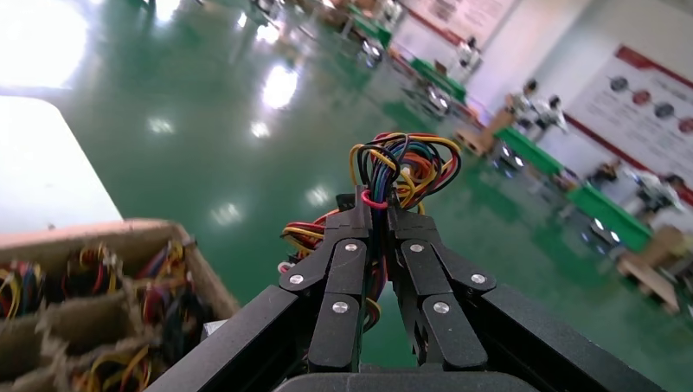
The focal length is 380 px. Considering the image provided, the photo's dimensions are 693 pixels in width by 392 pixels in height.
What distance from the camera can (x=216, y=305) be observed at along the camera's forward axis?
21.13 inches

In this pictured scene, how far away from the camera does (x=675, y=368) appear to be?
10.602ft

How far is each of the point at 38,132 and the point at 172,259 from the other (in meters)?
0.718

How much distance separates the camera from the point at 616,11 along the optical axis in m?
5.256

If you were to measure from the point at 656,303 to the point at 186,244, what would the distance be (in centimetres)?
545.2

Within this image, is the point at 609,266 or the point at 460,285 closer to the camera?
the point at 460,285

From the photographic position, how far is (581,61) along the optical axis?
552.9cm

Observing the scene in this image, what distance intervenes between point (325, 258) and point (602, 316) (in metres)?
4.132

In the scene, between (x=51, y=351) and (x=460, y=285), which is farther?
(x=51, y=351)

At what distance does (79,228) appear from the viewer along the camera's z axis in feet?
1.760

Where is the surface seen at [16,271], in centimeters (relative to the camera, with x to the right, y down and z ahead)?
(-38.4, 8.8, 44.2)

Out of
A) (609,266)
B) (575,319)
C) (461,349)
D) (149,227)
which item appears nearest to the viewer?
(461,349)

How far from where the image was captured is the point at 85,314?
1.537ft

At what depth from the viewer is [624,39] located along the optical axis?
5236 mm

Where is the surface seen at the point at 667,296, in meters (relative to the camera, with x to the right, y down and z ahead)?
(3.632, 1.136, 4.169)

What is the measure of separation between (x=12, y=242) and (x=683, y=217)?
6811 millimetres

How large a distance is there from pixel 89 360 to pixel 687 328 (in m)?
5.627

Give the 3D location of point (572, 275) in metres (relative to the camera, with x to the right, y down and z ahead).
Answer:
(2.272, 0.801, 3.734)

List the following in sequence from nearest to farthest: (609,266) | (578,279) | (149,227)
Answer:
(149,227) → (578,279) → (609,266)

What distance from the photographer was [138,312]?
488 mm

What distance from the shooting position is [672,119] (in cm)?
502.7

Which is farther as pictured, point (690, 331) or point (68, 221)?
point (690, 331)

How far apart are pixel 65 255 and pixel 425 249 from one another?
559 millimetres
